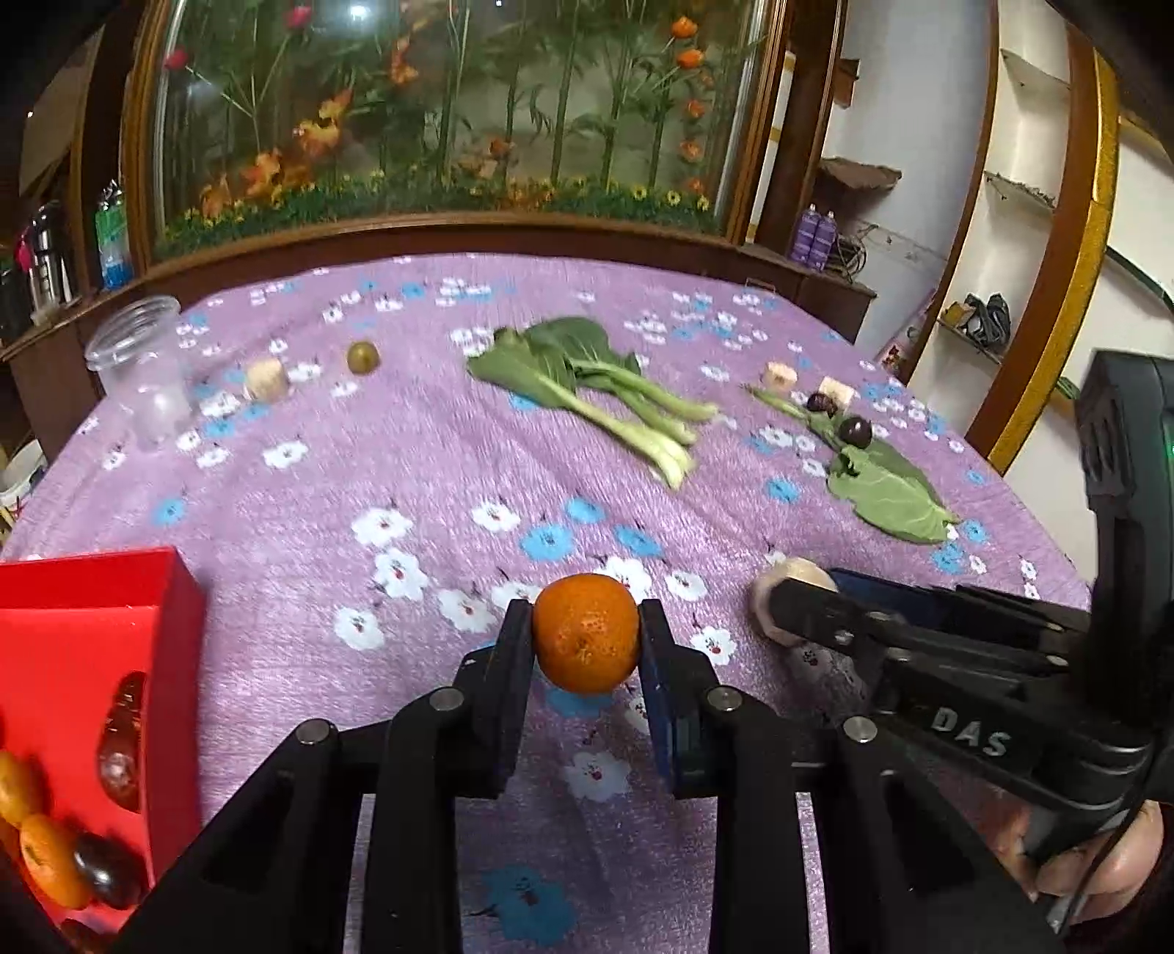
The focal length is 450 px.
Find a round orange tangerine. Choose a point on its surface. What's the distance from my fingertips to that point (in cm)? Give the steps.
Where the fingertips would meet: at (585, 611), depth ≈ 13.1 cm
Round orange tangerine: at (585, 643), depth ≈ 10.2 cm
Ahead = object depth - fingertip depth = 10.2 - 13.1 = -2.9 cm
Right of the fingertips ≈ 0.0 cm
Down from the fingertips ≈ 0.0 cm
Total distance = √(ahead² + right² + down²) = √((-2.9)² + 0.0² + 0.0²) = 2.9 cm
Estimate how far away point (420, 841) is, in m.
0.044
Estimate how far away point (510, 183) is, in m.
0.999
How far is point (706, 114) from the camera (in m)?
0.983
